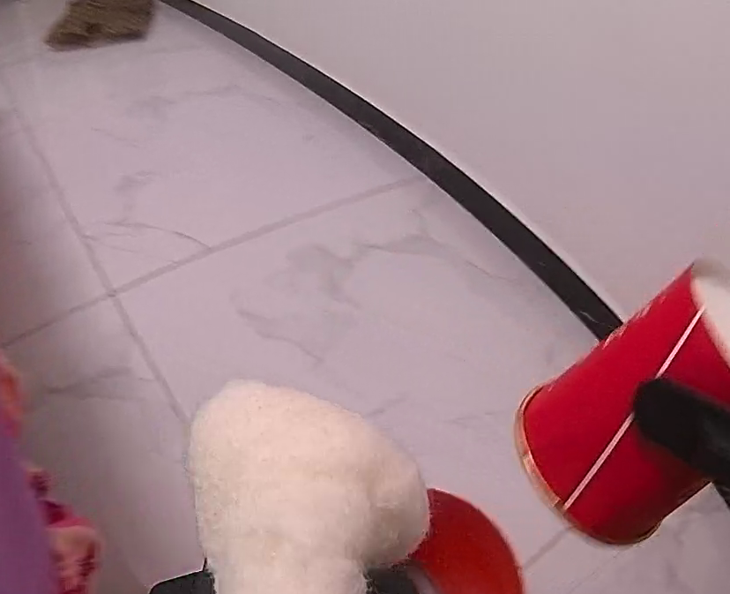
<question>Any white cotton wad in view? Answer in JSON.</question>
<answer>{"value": true}</answer>
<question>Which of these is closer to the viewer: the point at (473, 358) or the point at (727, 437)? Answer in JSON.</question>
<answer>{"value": "point at (727, 437)"}</answer>
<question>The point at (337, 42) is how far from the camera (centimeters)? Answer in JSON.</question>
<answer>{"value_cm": 138.6}</answer>
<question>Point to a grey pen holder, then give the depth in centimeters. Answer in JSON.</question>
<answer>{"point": null, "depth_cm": null}</answer>
